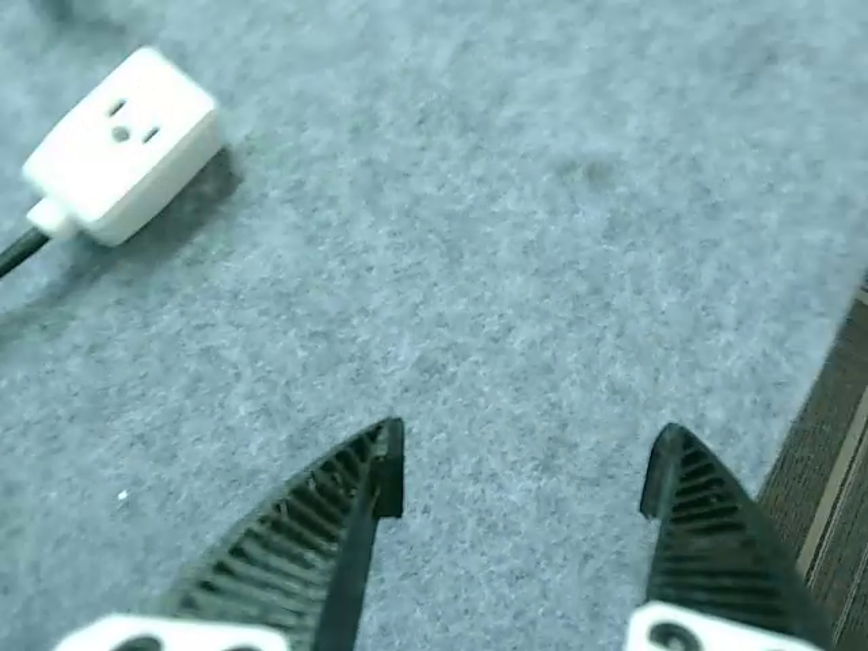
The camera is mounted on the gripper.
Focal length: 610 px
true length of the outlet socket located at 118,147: 5.6 cm.
